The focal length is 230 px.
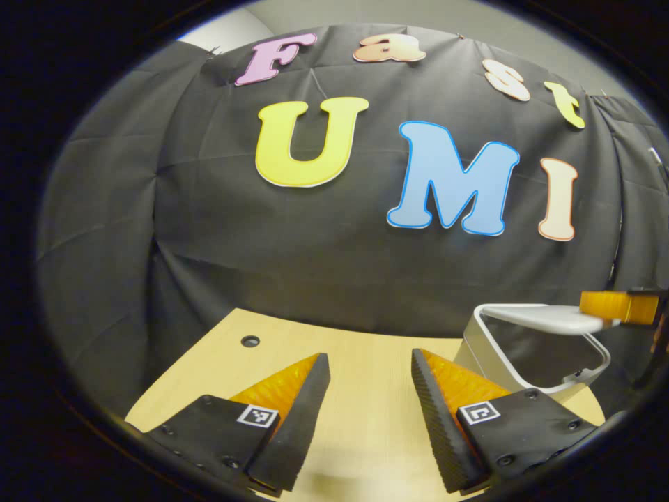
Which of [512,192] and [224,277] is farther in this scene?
[224,277]

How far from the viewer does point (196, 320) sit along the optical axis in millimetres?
848

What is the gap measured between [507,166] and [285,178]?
688 millimetres

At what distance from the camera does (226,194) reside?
2.201 feet

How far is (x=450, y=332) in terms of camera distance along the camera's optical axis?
67.5 cm

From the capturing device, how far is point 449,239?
59.4 cm

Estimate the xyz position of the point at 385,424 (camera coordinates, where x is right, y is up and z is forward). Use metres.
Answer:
(0.095, -0.446, 0.350)

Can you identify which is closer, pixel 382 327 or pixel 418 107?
pixel 418 107

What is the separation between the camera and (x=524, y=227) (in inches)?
20.81

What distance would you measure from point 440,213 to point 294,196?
0.429 metres

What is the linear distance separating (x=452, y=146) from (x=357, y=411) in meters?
0.835

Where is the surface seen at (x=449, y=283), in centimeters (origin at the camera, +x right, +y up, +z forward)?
(35.8, -11.6, 62.8)

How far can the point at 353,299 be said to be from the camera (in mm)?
697

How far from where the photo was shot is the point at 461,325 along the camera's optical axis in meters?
0.660

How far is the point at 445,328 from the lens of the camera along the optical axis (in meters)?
0.673

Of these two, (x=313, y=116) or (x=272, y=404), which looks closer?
(x=272, y=404)

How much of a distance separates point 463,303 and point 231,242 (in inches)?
32.33
